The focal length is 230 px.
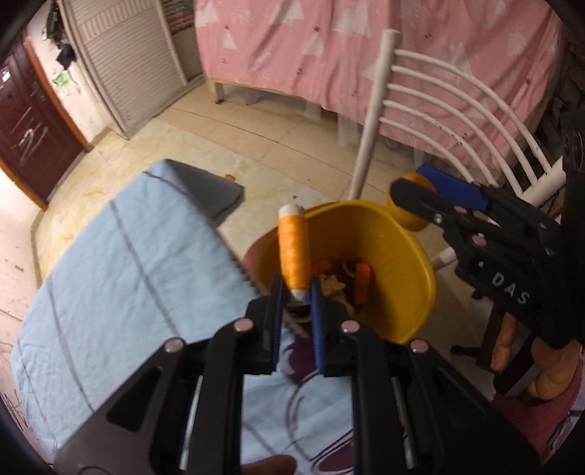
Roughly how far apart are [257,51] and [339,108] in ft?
2.03

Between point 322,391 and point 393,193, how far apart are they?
0.14 metres

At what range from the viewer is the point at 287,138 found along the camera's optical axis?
51.66 inches

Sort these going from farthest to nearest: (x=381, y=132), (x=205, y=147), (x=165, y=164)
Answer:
(x=205, y=147) → (x=381, y=132) → (x=165, y=164)

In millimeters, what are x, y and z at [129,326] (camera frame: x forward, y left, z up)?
(145, 146, -84)

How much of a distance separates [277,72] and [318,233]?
3.837ft

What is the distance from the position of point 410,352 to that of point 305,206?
1.04 metres

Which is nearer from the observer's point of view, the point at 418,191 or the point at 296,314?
the point at 418,191

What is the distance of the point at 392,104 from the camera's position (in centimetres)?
33.4

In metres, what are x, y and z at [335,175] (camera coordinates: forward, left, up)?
(1.171, -0.213, 0.297)

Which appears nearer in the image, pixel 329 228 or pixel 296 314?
pixel 329 228

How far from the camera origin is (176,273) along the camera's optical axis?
167 mm

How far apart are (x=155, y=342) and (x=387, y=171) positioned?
1.28 meters

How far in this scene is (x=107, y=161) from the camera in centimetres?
137.7

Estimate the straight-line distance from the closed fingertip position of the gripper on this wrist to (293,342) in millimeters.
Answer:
45

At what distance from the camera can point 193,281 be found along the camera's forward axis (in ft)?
0.54

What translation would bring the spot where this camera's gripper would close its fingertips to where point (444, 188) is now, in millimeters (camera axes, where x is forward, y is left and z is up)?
(6, -109, 66)

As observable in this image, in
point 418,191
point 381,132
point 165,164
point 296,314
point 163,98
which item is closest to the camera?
point 418,191

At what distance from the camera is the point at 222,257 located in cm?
17.4

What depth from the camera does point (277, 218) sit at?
42.10 inches

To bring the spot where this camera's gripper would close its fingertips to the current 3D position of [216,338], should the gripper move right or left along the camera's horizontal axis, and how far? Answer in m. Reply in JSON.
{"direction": "left", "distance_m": 0.027}

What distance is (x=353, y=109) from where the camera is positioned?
1.00 metres

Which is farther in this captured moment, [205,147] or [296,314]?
[205,147]

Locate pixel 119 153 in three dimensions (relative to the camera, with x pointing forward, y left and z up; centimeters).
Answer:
(140.2, 151.5, 66.6)

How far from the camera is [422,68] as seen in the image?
71.1 cm

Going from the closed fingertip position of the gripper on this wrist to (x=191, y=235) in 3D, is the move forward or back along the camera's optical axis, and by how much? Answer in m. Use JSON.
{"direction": "forward", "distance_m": 0.051}

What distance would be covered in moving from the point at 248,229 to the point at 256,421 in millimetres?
966
